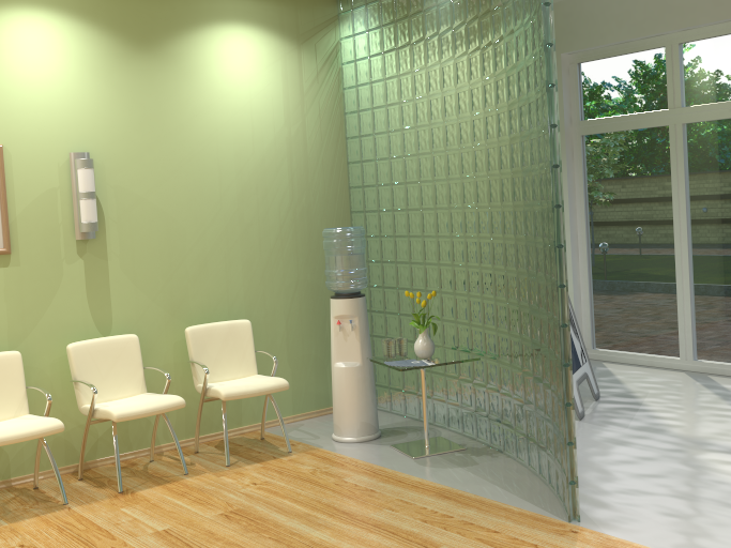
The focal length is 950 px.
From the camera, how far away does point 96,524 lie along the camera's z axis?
17.6 ft

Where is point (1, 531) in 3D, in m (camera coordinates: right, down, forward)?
(-1.98, 1.40, 5.38)

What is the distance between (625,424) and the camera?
21.8ft

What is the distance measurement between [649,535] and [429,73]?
3530 millimetres

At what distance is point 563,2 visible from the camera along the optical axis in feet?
29.4

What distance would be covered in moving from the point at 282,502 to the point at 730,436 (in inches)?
116

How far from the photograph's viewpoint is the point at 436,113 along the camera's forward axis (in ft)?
21.7

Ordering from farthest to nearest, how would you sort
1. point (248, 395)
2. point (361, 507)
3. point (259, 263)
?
1. point (259, 263)
2. point (248, 395)
3. point (361, 507)

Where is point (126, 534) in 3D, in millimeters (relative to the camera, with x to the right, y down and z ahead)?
(-1256, 1375, 5158)

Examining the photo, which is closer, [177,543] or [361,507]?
[177,543]

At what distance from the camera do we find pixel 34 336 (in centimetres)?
633

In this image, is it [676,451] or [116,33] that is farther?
[116,33]

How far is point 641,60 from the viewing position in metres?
8.44

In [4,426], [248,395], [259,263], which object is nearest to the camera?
[4,426]

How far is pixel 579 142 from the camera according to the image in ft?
29.9

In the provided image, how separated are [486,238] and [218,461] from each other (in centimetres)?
234

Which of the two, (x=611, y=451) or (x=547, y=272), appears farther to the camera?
(x=611, y=451)

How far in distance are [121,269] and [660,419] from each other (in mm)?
3943

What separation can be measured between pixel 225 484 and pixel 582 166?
4.93 m

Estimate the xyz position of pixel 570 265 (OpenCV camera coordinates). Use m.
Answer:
(2.02, -0.08, 9.21)

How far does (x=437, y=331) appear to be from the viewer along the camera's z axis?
6.88m

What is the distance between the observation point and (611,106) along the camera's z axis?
877 cm

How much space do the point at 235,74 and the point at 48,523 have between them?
342 centimetres
